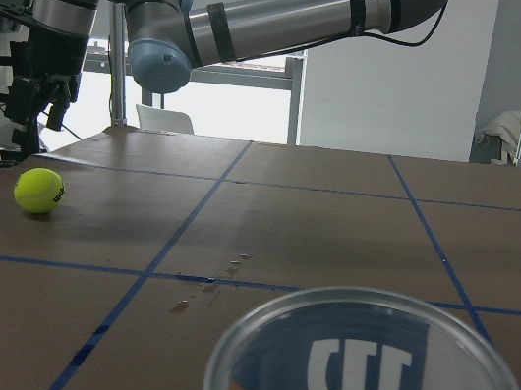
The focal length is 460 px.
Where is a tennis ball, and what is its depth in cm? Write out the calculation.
Position in the image: (37, 192)
Edges: (38, 168), (38, 212)
Size in pixels = 212 - 168 = 44 px
Real size ≈ 6.7 cm
Distance = focal length × real size / size in pixels = 460 × 6.7 / 44 = 70.0 cm
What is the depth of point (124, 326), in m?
0.459
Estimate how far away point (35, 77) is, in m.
0.611
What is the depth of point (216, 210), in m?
0.779
